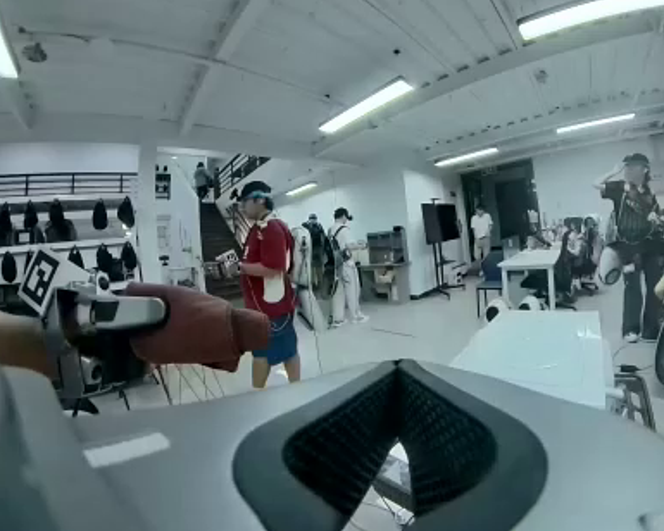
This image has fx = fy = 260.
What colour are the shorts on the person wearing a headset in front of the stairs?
Blue
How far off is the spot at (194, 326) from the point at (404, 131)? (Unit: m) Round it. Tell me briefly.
Just about 4.4 meters.
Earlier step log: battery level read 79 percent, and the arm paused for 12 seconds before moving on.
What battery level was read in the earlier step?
79 percent
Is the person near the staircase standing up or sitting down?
The person near the staircase is standing up.
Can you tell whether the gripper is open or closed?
I can't tell for certain, because the gripper's jaws aren't clearly visible in this view.
